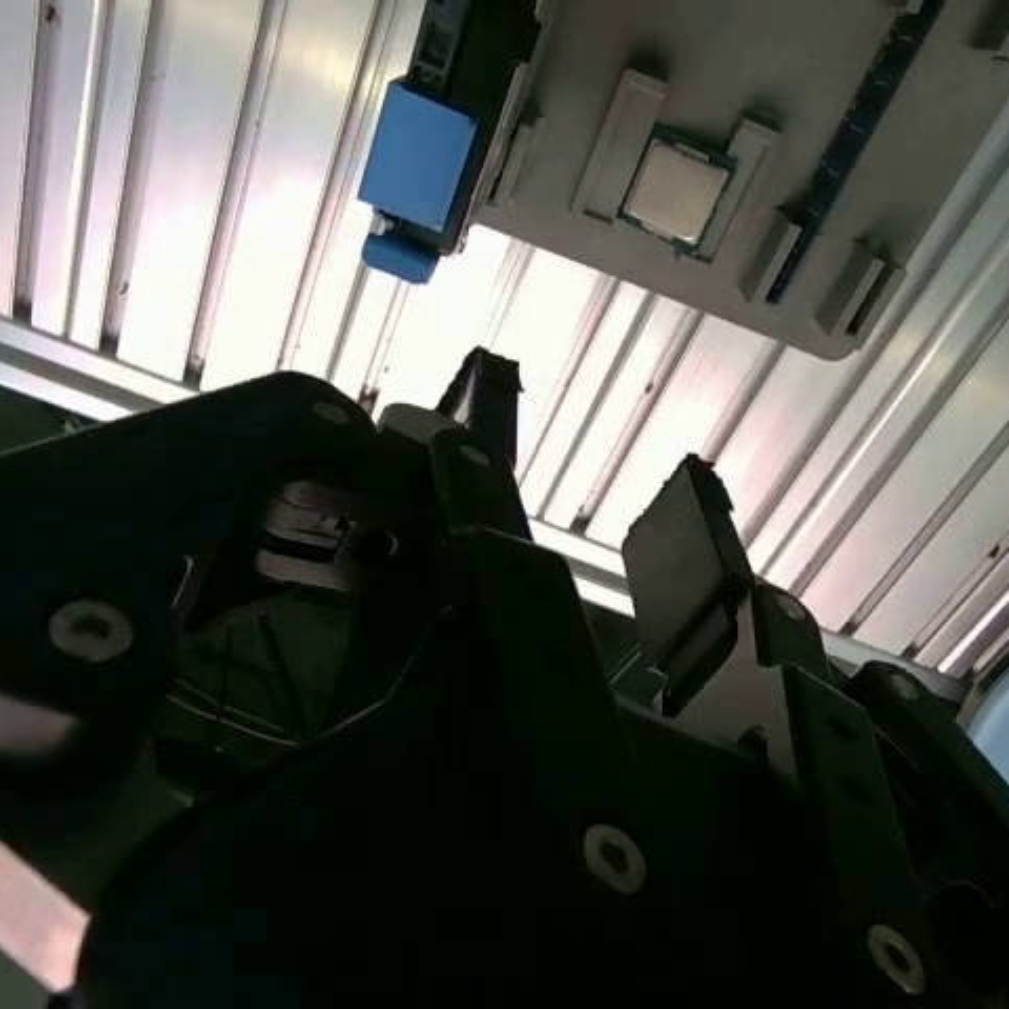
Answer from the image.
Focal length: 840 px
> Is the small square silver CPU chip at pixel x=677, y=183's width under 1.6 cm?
no
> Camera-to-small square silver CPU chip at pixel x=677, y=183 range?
About 32.0 cm.
